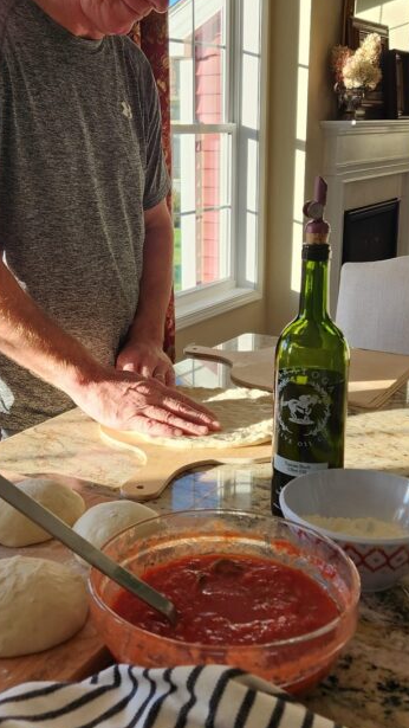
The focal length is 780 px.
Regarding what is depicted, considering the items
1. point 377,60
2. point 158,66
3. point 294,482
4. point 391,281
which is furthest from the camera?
point 377,60

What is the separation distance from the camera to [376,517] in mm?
909

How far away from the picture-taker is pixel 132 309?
1.67m

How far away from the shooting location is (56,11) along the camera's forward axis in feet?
4.70

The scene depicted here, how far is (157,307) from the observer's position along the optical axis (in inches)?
65.8

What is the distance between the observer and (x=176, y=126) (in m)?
3.50

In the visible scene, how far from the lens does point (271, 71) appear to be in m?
3.81

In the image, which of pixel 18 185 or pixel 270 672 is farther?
pixel 18 185

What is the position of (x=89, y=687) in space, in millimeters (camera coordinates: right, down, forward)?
(-89, 247, 597)

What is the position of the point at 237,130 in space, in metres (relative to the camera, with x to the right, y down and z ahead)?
(0.16, -1.16, 3.85)

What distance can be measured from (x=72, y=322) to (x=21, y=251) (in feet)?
0.57

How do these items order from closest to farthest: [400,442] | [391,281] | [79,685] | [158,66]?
[79,685] → [400,442] → [391,281] → [158,66]

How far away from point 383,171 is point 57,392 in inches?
143

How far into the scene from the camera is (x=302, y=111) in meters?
3.80

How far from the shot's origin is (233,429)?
124cm

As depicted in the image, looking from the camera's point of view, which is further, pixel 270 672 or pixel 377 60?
pixel 377 60

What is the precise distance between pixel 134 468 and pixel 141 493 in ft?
0.37

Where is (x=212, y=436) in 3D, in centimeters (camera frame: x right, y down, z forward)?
(1, 11, 120)

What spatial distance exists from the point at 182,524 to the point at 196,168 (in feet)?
10.2

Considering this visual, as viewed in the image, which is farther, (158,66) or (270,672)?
(158,66)

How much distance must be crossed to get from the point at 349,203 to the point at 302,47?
3.07 ft

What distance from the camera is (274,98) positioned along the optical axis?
385 cm

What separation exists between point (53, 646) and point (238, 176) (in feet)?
11.2
